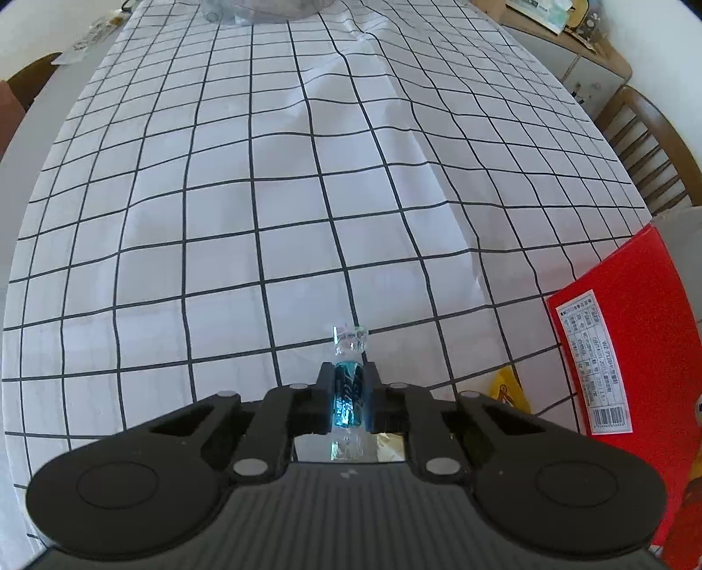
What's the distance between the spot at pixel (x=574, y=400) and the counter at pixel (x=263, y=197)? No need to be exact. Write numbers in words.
Twenty-six centimetres
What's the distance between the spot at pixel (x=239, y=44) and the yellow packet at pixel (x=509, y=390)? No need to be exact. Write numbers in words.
Forty-three centimetres
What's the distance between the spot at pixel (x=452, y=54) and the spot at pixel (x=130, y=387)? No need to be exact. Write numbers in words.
Forty-nine centimetres
